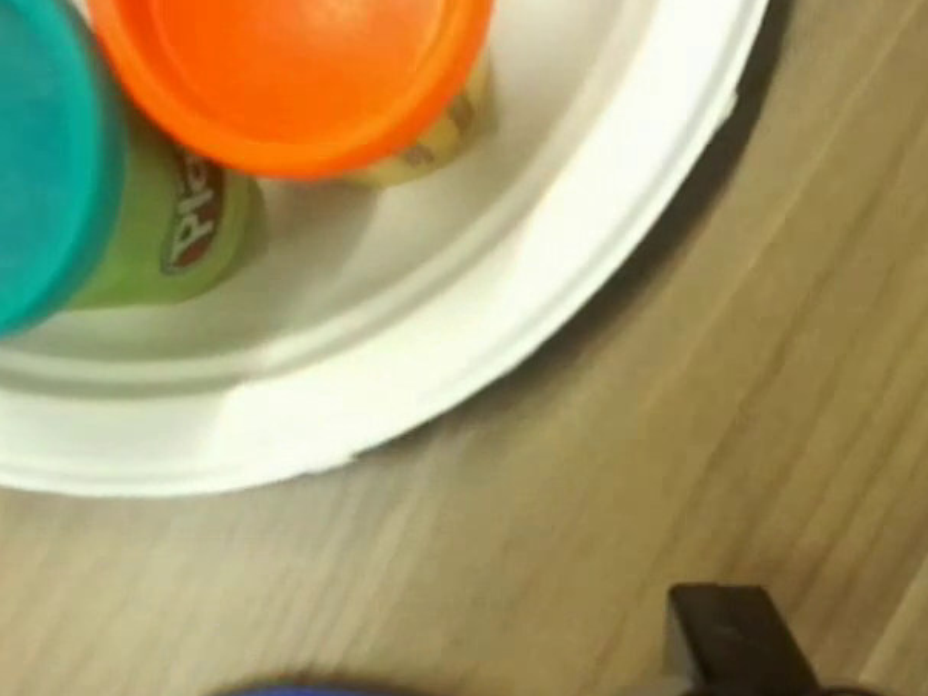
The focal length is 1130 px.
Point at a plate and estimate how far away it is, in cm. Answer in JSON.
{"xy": [409, 283], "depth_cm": 18.2}
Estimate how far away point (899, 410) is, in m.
0.190
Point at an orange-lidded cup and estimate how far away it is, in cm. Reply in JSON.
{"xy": [300, 57], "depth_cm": 13.9}
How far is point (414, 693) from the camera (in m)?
0.204
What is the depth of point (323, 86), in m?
0.139
